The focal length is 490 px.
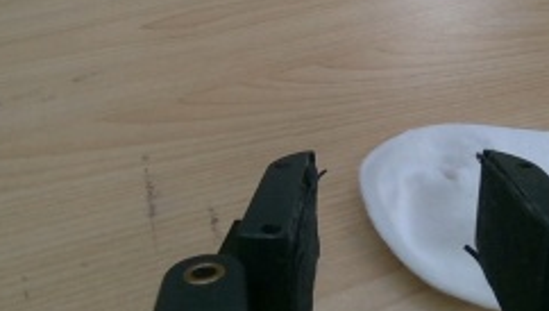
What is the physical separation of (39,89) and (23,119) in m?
0.017

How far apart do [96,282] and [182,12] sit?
139 millimetres

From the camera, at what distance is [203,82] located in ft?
0.720

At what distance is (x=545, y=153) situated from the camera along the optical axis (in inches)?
7.15

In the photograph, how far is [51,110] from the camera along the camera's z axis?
0.217m

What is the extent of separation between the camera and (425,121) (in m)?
0.197

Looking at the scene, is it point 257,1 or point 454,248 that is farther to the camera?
point 257,1

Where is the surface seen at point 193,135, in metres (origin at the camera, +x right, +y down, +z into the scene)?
(-0.031, -0.008, 0.202)

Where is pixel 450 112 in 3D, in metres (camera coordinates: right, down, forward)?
(0.074, -0.018, 0.198)

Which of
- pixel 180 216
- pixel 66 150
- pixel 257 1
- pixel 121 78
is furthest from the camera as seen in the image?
pixel 257 1

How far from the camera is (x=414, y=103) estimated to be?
0.203 m

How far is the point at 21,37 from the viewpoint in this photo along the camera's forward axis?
247 mm

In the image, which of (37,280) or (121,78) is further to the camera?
(121,78)

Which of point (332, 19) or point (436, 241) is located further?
point (332, 19)

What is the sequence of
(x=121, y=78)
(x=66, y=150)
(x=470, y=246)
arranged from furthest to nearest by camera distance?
(x=121, y=78) → (x=66, y=150) → (x=470, y=246)

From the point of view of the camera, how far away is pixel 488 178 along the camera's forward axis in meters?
0.091

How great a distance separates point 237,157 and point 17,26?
0.137 m

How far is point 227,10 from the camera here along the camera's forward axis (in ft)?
0.816

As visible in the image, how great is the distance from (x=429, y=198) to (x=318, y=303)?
0.055 m

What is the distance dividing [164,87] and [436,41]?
0.125 metres

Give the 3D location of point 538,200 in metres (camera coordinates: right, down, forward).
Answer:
(0.043, 0.007, 0.075)

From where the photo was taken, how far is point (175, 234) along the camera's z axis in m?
0.176

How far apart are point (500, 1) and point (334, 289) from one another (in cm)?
17.7
